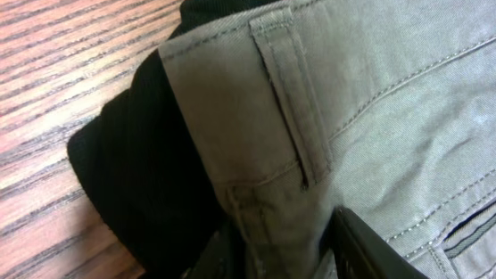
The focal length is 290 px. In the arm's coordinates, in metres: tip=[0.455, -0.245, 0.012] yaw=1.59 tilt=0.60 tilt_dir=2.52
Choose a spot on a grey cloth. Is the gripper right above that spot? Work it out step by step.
Grey cloth: at (391, 115)
Going straight down, the gripper lands at: (282, 223)
Offset right in the image: about 0.039 m
Offset up in the image: about 0.036 m
Image right, in the arm's axes = (cos(yaw), sin(yaw)) = (cos(1.59), sin(1.59)) = (-0.019, 1.000)
Image up, in the arm's axes = (-sin(yaw), cos(yaw)) = (-1.000, -0.019)
Move = offset right * image right + offset up * image up = 0.039 * (-0.019, 1.000) + 0.036 * (-1.000, -0.019) = (-0.037, 0.038) m
New position = tip + move = (0.455, -0.245) + (-0.037, 0.038) = (0.418, -0.207) m
Distance to move = sqrt((-0.037)^2 + 0.038^2) = 0.053 m
Lined up (within 0.02 m)? 0.053 >= 0.02, so no
